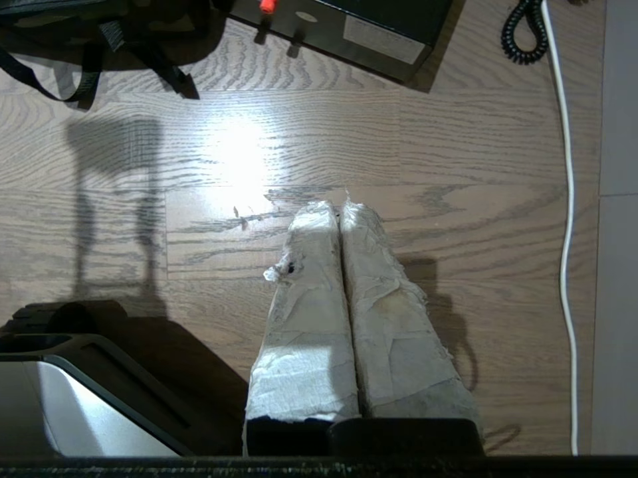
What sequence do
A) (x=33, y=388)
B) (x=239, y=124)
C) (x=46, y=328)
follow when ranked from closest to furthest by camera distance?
(x=33, y=388)
(x=46, y=328)
(x=239, y=124)

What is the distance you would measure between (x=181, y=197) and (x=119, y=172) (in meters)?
0.095

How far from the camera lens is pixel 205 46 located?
583 mm

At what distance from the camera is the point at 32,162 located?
58.5cm

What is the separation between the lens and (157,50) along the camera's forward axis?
22.55 inches

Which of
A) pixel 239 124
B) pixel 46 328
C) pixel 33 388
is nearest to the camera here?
pixel 33 388

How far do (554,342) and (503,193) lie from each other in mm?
226

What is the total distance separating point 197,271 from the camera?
0.602 meters

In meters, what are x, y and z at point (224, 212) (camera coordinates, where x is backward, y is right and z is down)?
(-0.598, -0.133, -0.038)

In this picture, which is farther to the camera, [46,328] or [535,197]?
[535,197]

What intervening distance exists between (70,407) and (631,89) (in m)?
0.709

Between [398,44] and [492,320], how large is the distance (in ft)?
1.289

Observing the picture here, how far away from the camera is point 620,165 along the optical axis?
56.5 cm

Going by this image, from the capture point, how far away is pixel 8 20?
0.429m

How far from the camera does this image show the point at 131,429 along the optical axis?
1.158 ft

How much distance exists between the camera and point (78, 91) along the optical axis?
1.894 feet

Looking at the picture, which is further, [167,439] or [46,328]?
[46,328]

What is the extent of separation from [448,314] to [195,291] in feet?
1.184

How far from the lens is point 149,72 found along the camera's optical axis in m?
0.583

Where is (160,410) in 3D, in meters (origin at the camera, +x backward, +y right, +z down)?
(-0.393, -0.149, 0.161)

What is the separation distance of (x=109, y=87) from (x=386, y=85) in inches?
15.15

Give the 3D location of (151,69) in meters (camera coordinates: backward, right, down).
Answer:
(-0.583, -0.233, -0.236)

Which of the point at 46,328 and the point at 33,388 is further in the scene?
the point at 46,328
